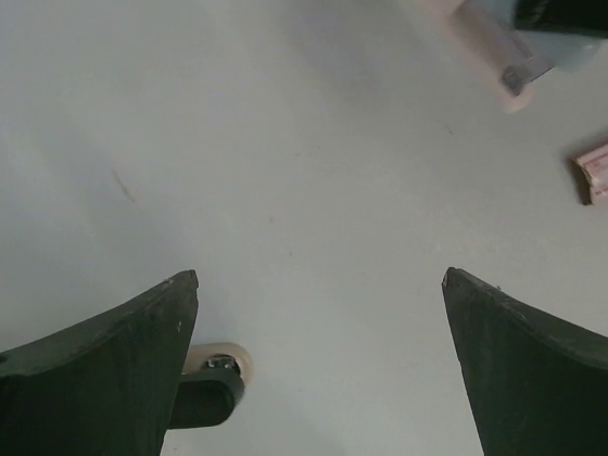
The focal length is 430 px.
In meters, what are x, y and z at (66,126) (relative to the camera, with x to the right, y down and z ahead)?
(-0.158, -0.068, 0.287)

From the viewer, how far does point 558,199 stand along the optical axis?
326 mm

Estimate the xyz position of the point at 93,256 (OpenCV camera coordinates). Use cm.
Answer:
(-14.1, 1.9, 29.1)

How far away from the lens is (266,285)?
0.30m

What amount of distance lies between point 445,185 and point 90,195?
252mm

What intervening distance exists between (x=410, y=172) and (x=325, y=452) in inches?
8.53

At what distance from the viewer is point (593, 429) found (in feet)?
0.21

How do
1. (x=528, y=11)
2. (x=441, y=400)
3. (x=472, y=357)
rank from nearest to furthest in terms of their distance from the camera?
(x=472, y=357)
(x=528, y=11)
(x=441, y=400)

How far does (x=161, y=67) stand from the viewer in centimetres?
29.2

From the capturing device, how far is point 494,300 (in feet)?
0.35

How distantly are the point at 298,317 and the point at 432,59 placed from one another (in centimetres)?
21.6

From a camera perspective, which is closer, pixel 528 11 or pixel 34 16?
pixel 528 11

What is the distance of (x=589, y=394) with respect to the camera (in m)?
0.07

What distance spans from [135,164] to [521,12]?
0.801ft

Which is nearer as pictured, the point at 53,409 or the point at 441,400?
the point at 53,409

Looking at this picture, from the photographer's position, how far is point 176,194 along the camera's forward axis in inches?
11.64

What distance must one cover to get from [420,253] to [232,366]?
157mm

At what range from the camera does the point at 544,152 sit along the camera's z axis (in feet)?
1.06

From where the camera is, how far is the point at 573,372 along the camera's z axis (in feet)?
0.23

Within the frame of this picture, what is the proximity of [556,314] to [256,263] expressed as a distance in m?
0.24

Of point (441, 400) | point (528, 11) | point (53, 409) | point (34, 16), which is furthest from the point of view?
point (441, 400)

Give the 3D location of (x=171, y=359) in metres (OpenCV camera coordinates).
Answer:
(-0.039, 0.039, 0.128)

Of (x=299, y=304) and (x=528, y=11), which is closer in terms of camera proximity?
(x=528, y=11)
